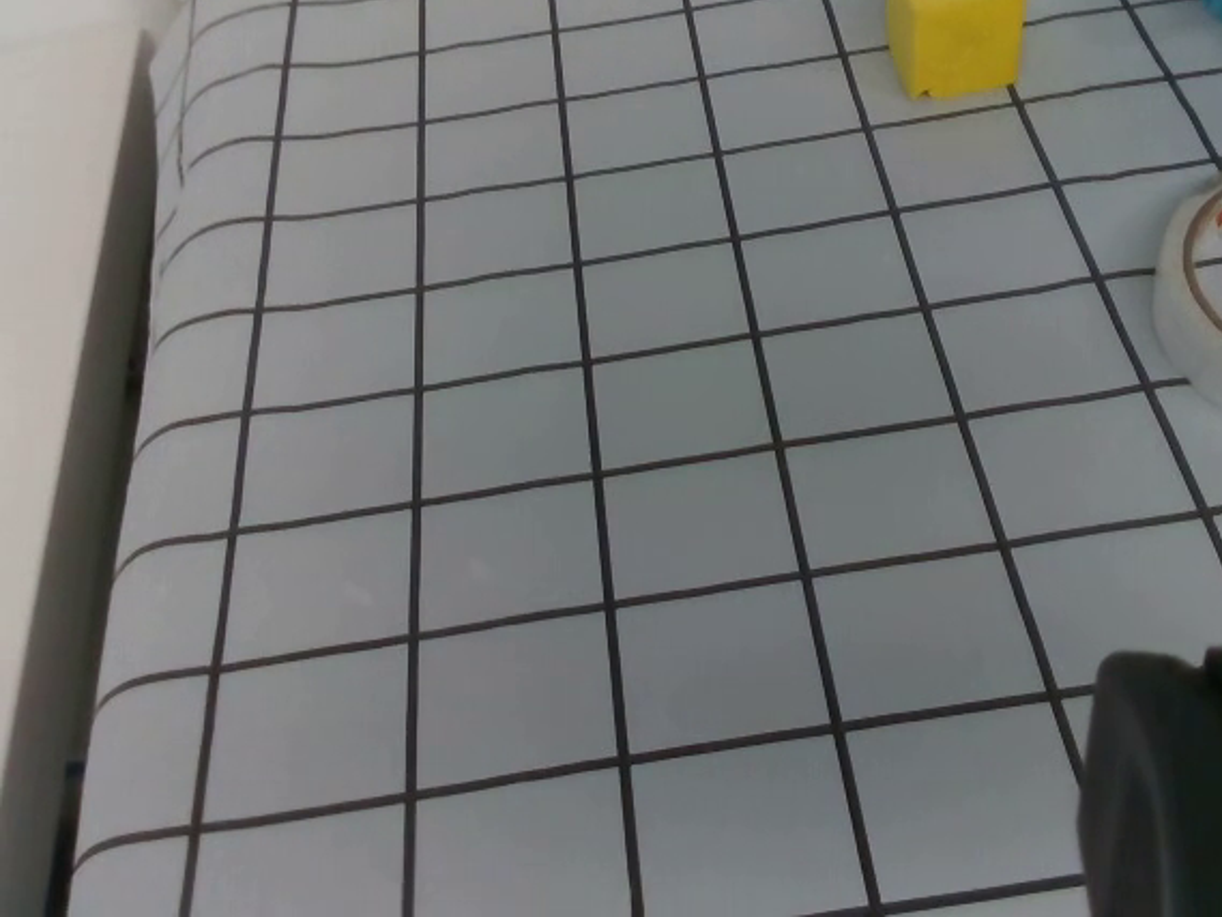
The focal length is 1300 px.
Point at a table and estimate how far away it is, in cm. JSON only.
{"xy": [647, 426], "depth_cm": 36.2}
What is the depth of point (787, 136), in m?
0.44
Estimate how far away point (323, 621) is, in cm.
33.2
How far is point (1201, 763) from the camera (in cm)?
9.1
